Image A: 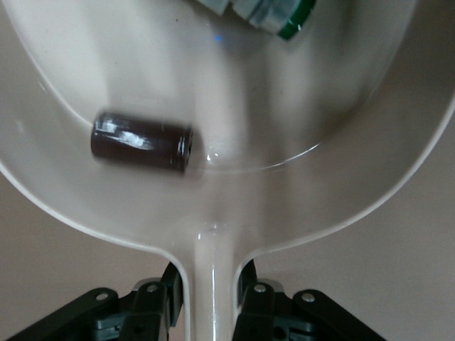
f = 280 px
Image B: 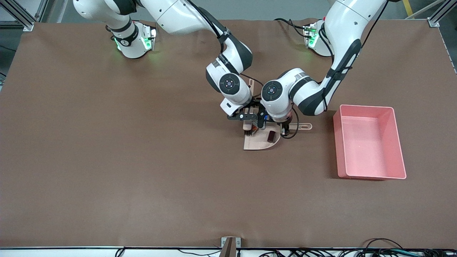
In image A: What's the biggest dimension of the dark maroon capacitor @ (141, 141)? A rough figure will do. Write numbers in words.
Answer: fifty-nine millimetres
